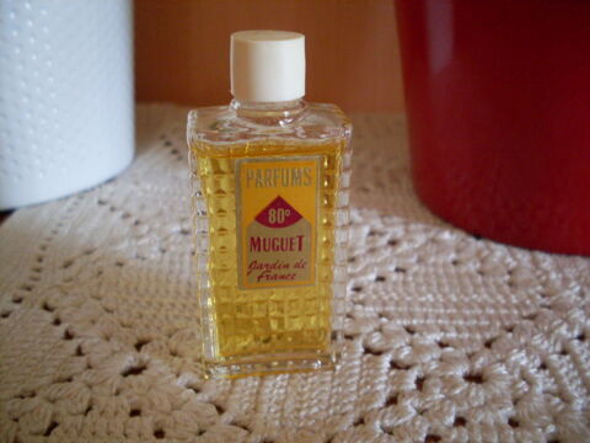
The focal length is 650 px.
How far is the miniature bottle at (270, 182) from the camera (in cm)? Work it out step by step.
Opposite edges: (267, 29), (267, 372)
Real size ≈ 7.3 cm
Apparent size = 372 − 29 = 343 px
Depth = focal length × real size / apparent size = 650 × 7.3 / 343 = 13.8 cm
